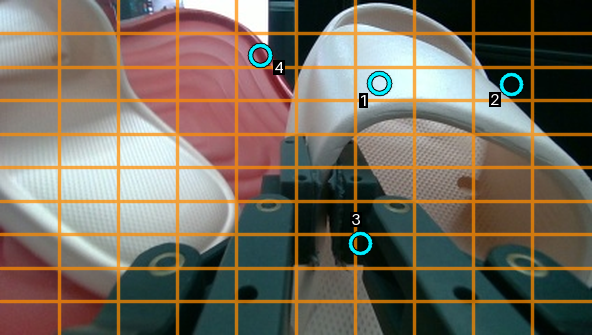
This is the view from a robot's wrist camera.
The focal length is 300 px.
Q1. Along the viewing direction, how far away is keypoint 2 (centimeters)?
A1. approx. 94.7 centimeters

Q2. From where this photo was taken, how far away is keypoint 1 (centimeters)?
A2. approx. 10.2 centimeters

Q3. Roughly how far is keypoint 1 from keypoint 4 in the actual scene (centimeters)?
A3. approx. 24.6 centimeters

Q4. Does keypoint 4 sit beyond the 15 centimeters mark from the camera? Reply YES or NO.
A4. YES

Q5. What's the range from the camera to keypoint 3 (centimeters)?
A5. approx. 8.8 centimeters

